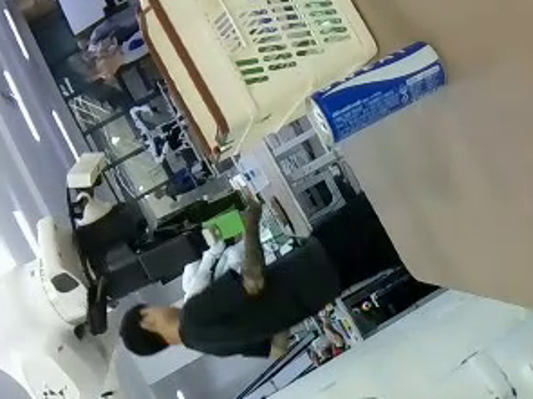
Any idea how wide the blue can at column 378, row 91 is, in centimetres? 4.8 cm
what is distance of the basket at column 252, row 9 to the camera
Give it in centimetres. 67.3 cm
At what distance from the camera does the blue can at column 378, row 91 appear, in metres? 0.580 m
